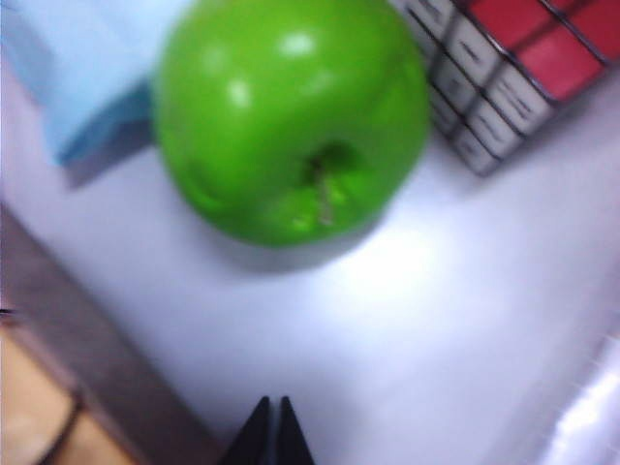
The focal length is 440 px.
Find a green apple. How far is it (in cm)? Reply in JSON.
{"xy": [292, 120], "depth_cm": 9.9}
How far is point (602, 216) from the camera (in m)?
0.163
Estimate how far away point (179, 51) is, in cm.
10.4
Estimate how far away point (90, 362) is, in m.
0.157
